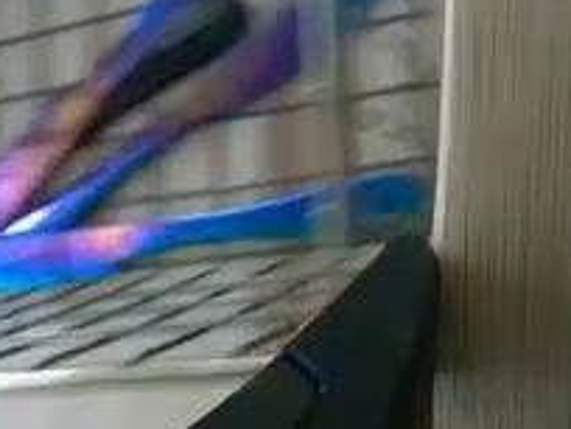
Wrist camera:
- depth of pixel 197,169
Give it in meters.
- 0.357 m
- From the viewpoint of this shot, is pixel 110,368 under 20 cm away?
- No
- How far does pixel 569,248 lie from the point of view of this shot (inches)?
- 3.6 in
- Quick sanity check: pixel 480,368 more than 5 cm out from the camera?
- Yes
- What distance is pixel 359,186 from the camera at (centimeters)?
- 32.0 cm
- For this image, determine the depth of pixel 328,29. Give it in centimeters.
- 33.2 cm
